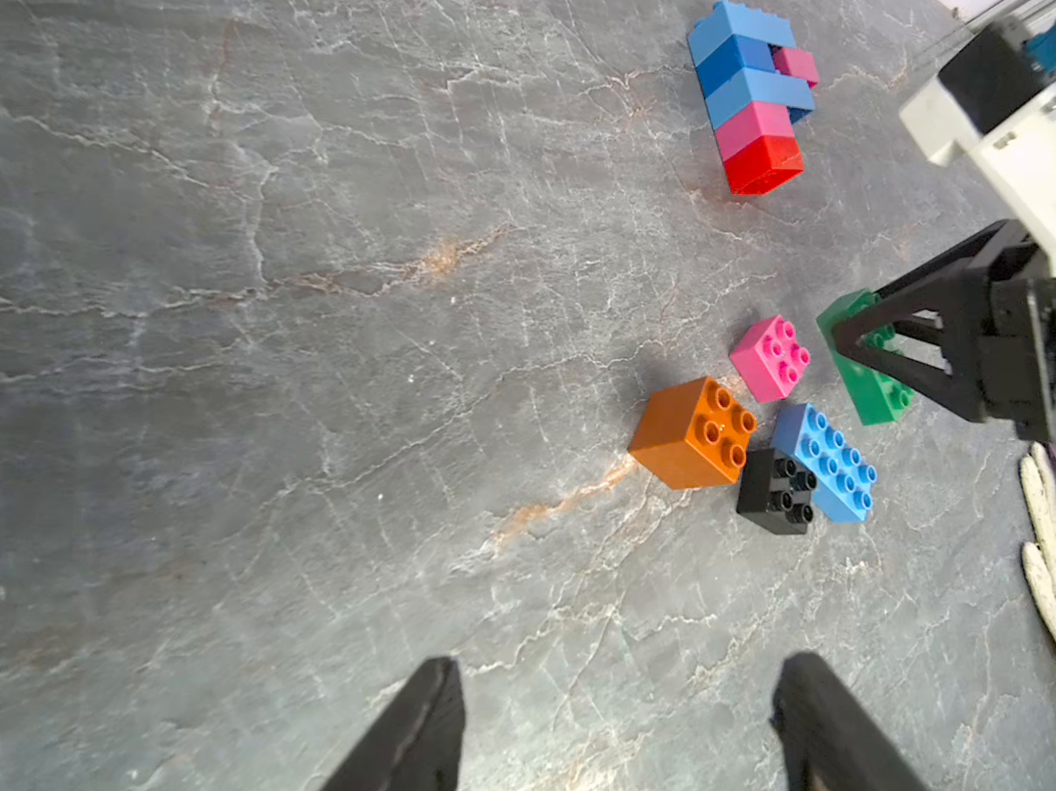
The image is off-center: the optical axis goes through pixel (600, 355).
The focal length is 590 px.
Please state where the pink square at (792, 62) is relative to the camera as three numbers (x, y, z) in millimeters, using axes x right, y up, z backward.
[113, 170, -365]

